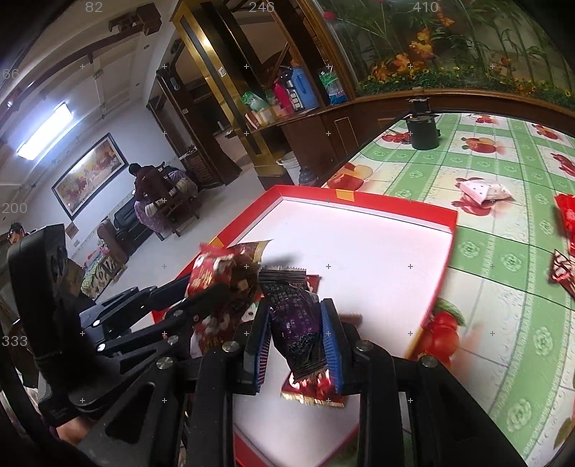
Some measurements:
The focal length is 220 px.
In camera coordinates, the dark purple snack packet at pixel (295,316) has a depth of 0.11 metres.
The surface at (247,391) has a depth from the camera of 0.06 metres.
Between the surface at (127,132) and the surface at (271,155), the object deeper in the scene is the surface at (127,132).
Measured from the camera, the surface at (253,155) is 2.23 metres away.
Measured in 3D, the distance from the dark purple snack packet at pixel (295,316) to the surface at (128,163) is 5.02 metres.
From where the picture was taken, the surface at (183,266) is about 2.13 metres away.
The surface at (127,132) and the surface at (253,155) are 3.44 metres apart.
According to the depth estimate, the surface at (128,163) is 3.37 metres from the camera.
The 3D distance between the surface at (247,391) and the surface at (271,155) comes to 2.20 metres.
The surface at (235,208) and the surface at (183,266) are 0.92 metres apart.
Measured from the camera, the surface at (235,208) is 2.58 metres away.
